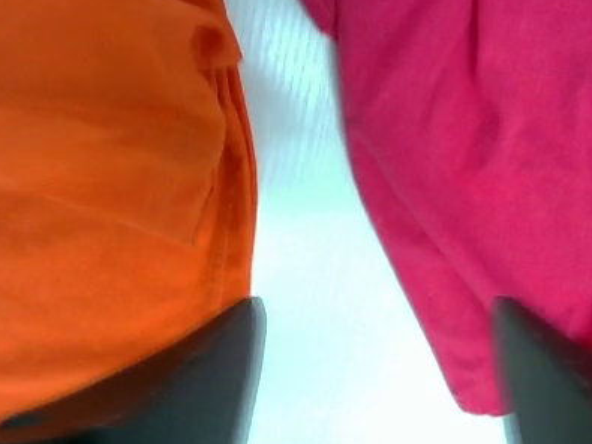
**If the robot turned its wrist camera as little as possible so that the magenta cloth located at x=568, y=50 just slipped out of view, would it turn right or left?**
Left

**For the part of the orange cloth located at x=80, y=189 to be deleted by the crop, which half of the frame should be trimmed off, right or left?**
Left

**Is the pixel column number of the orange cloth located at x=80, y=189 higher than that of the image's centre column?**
No

